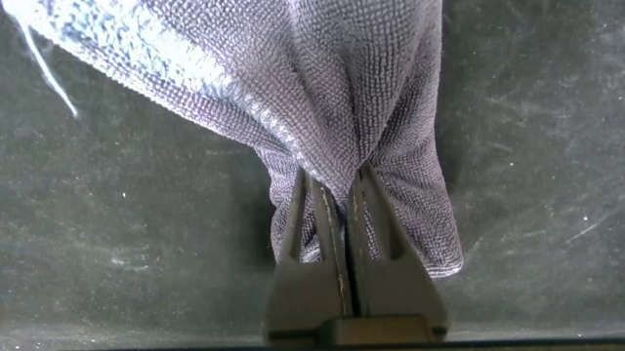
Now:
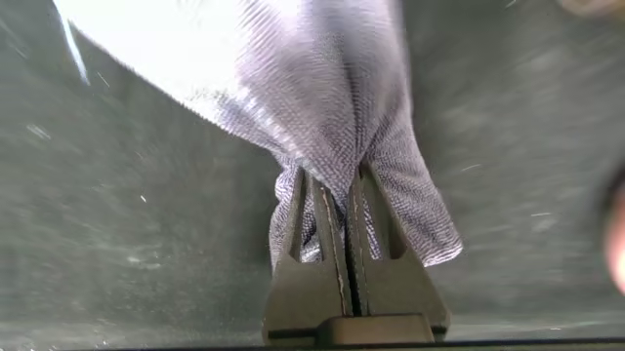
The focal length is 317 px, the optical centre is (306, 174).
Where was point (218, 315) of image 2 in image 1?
[215, 318]
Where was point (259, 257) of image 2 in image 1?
[259, 259]
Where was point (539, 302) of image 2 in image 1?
[568, 311]
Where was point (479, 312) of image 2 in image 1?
[500, 319]
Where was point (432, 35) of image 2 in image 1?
out of view
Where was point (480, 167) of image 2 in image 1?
[522, 164]
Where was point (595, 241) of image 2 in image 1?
out of view
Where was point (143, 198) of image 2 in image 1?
[123, 194]
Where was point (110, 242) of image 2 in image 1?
[90, 241]
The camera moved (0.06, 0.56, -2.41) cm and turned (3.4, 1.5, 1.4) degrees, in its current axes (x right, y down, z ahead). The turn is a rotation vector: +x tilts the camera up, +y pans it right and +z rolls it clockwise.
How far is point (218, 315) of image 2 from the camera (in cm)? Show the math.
Match in image 1: (215, 318)
Lens distortion: small
With the camera's turn undone = (215, 318) rotated by (-3.4, -1.5, -1.4) degrees = (207, 345)
Parallax in y = 345 - 315 = 30 px
Pixels from centre = 345 - 174 = 171 px
Depth = (focal length * move down - pixels from centre * move ahead) / parallax = (317 * 0.56 - 171 * (-2.41)) / 30 = (177.52 - (-412.11)) / 30 = 589.63 / 30 = 19.7 cm
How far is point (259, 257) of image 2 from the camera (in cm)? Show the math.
Match in image 1: (259, 259)
Lens distortion: small
With the camera's turn undone = (259, 259) rotated by (-3.4, -1.5, -1.4) degrees = (252, 281)
Parallax in y = 281 - 257 = 24 px
Pixels from centre = 281 - 174 = 107 px
Depth = (focal length * move down - pixels from centre * move ahead) / parallax = (317 * 0.56 - 107 * (-2.41)) / 24 = (177.52 - (-257.87)) / 24 = 435.39 / 24 = 18.1 cm
